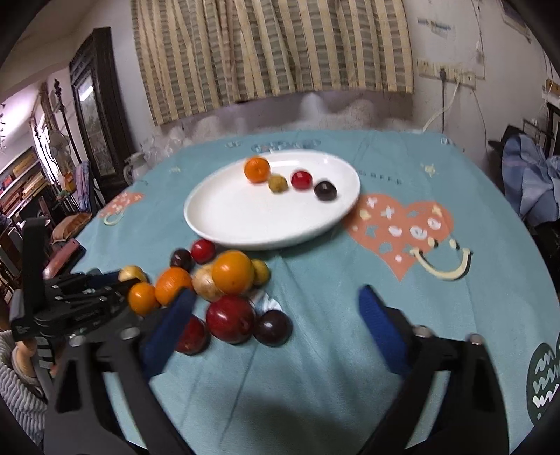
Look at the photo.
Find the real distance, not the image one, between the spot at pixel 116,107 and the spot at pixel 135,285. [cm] 160.5
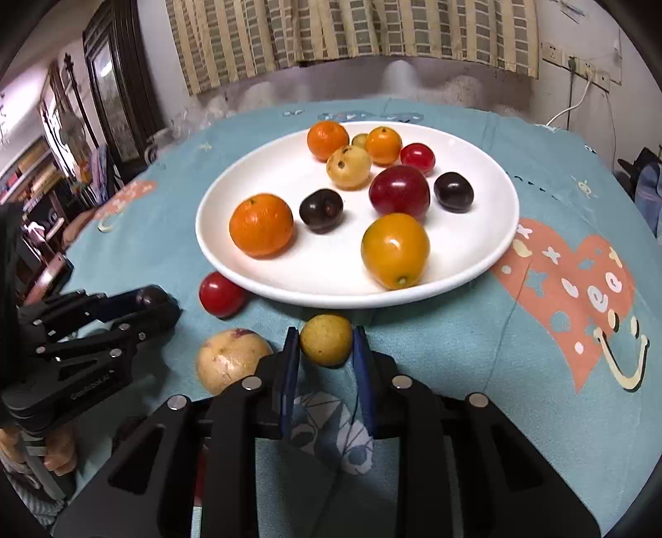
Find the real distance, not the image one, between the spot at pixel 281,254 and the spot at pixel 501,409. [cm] 16.3
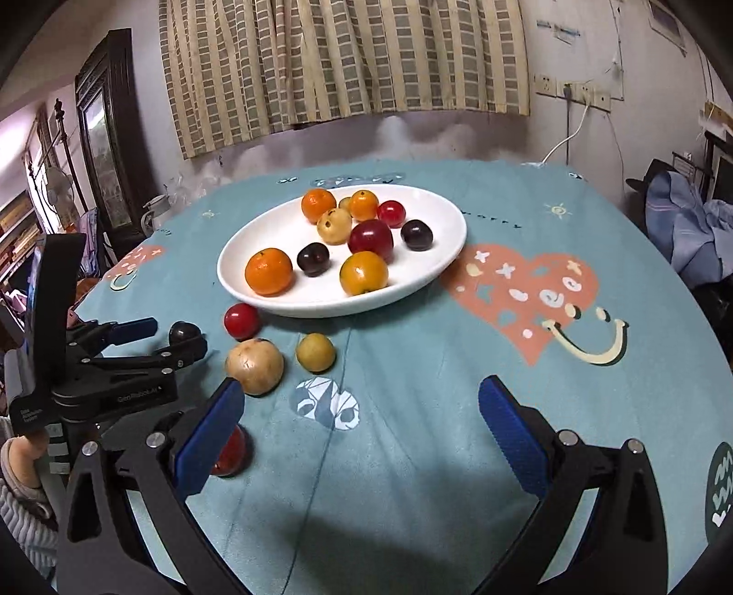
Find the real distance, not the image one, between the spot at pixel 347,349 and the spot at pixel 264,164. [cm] 117.2
